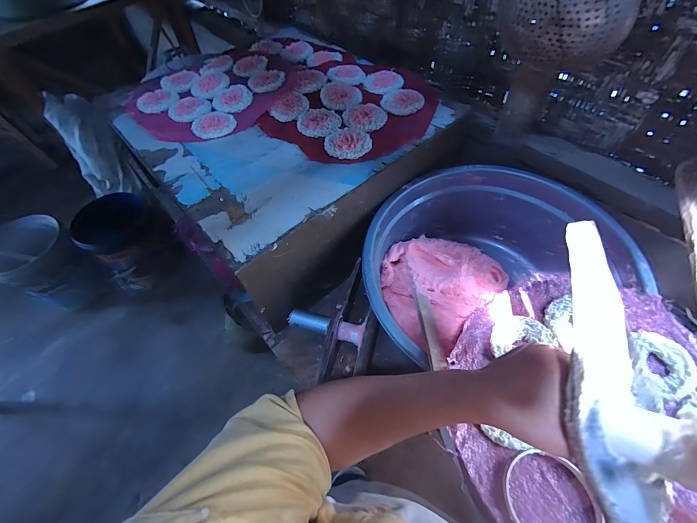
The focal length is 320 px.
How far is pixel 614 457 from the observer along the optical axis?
0.21 meters

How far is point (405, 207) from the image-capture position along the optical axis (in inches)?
23.14

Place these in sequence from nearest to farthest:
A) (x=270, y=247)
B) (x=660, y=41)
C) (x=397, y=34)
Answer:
(x=270, y=247) < (x=660, y=41) < (x=397, y=34)

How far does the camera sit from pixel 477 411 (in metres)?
0.26

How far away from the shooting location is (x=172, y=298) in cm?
152.5

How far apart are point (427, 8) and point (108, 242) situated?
1.40m

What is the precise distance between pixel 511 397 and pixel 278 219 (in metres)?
0.36

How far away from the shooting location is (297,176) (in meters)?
0.53

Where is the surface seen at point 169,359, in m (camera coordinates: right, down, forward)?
(-0.846, 0.463, 1.494)

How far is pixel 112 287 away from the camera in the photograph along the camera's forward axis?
1.49 metres

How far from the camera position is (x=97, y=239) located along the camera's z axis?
1309mm

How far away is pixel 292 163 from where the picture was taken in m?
0.54

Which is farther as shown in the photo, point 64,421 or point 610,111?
point 64,421

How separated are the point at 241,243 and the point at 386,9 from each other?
0.74m

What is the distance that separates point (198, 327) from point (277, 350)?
1.04 m

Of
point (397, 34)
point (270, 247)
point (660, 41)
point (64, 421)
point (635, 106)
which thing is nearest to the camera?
point (270, 247)

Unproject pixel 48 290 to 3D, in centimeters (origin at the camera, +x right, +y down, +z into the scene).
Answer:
(-132.3, 13.0, 139.8)

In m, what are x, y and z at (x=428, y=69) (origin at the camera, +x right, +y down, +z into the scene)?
(0.212, -0.505, 0.834)

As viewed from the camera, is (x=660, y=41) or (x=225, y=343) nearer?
(x=660, y=41)

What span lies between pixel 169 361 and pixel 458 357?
4.972 feet

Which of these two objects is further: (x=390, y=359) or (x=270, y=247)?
(x=390, y=359)

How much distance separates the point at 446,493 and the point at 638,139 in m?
0.72

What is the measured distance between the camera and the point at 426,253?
617 mm
